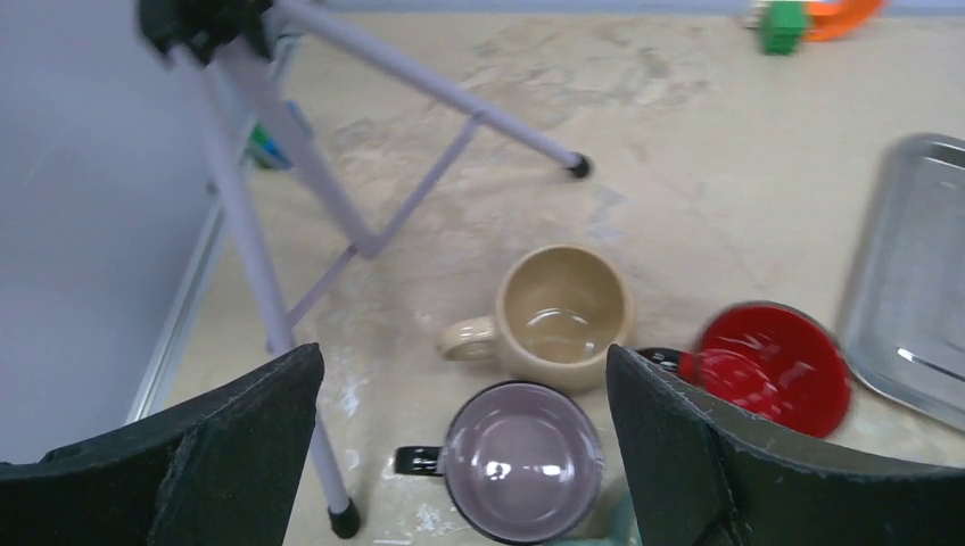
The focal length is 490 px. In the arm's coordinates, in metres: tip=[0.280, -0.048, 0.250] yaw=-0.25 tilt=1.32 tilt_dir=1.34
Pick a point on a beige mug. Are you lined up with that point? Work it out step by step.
Beige mug: at (565, 313)
Spot straight below the gripper: (497, 440)
Gap right in the image ≈ 0.049 m
Gap up in the image ≈ 0.097 m
Image right, in the arm's axes = (cos(yaw), sin(yaw)) = (cos(-0.25), sin(-0.25)) = (0.969, -0.247)
Image up, in the arm's axes = (-sin(yaw), cos(yaw)) = (0.247, 0.969)
Move = gap right × image right + gap up × image up = 0.049 × (0.969, -0.247) + 0.097 × (0.247, 0.969) = (0.071, 0.082) m
New position = tip + move = (0.280, -0.048) + (0.071, 0.082) = (0.351, 0.034) m
Distance to move = √(0.071² + 0.082²) = 0.108 m
Lined up (within 0.02 m)? 0.108 ≥ 0.02, so no
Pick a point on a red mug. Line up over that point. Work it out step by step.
Red mug: at (765, 361)
Spot straight below the gripper: (497, 440)
Gap right in the image ≈ 0.180 m
Gap up in the image ≈ 0.054 m
Image right, in the arm's axes = (cos(yaw), sin(yaw)) = (cos(-0.25), sin(-0.25)) = (0.969, -0.247)
Image up, in the arm's axes = (-sin(yaw), cos(yaw)) = (0.247, 0.969)
Move = gap right × image right + gap up × image up = 0.180 × (0.969, -0.247) + 0.054 × (0.247, 0.969) = (0.188, 0.008) m
New position = tip + move = (0.280, -0.048) + (0.188, 0.008) = (0.468, -0.040) m
Distance to move = √(0.188² + 0.008²) = 0.188 m
Already lined up (within 0.02 m)? 0.188 ≥ 0.02, so no
